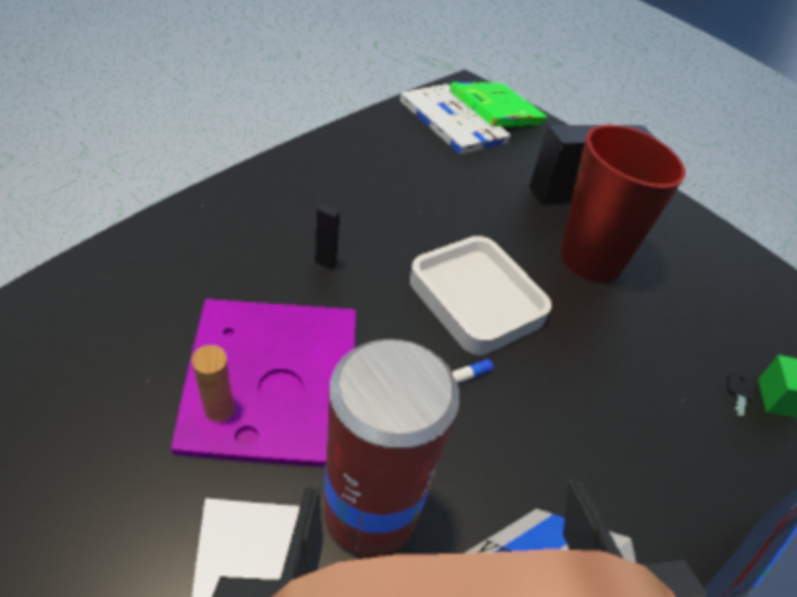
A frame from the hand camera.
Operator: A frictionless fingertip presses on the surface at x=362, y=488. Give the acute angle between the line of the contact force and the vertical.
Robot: 90°.
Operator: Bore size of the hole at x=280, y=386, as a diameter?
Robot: 0.029 meters.
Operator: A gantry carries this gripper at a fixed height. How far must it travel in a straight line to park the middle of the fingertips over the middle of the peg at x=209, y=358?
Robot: 0.175 meters.
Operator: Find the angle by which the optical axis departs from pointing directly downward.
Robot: 43°.
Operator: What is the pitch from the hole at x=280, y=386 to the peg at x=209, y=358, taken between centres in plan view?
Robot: 0.042 meters.
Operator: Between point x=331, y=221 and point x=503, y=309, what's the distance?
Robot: 0.143 meters.
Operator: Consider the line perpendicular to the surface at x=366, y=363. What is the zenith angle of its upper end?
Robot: 0°.
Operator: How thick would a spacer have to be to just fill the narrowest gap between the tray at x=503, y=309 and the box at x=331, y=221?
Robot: 0.058 meters.
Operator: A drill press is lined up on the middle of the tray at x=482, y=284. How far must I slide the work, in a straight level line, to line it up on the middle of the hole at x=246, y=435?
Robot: 0.205 meters.
